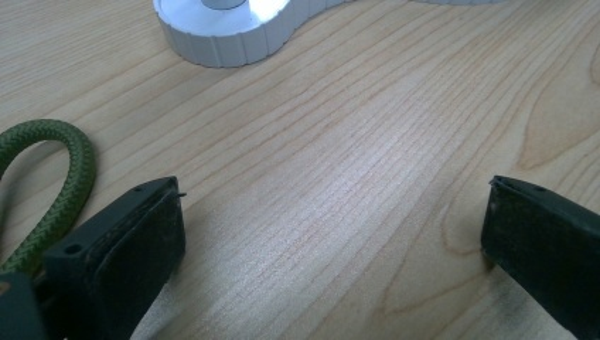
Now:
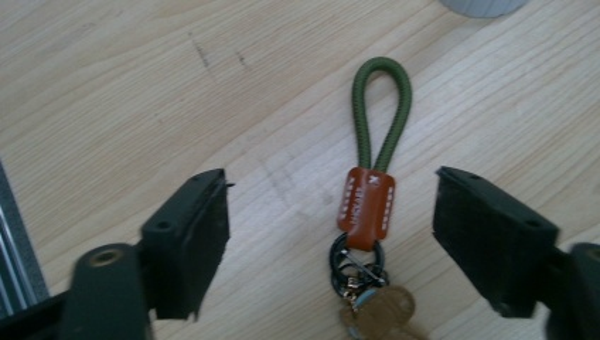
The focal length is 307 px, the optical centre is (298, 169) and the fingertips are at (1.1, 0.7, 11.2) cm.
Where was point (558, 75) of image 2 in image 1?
[316, 137]
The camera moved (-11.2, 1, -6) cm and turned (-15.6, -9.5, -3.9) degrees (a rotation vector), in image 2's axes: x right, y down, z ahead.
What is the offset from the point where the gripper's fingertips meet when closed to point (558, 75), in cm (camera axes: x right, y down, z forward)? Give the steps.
Same point in image 1: (316, 137)
Lens distortion: small
With the camera's turn undone = (316, 137) rotated by (15.6, 9.5, 3.9) degrees = (377, 49)
Shift in x = 377 - 558 = -181 px
Pixels from centre = 377 - 298 = 79 px
Depth = (focal length * move right - pixels from centre * move ahead) / shift = (307 * (-11.2) - 79 * (-6)) / (-181) = (-3438.4 - (-474)) / (-181) = -2964.4 / (-181) = 16.4 cm
Right of the camera = (x - centre x) * depth / focal length = (558 - 298) * 16.4 / 307 = 13.9 cm
Down from the camera = (y - centre y) * depth / focal length = (75 - 169) * 16.4 / 307 = -5.0 cm
Offset = (right, down, depth) - fingertips = (13.9, -5.0, 16.4) - (1.1, 0.7, 11.2) = (12.8, -5.7, 5.2) cm
Between the fingers? no
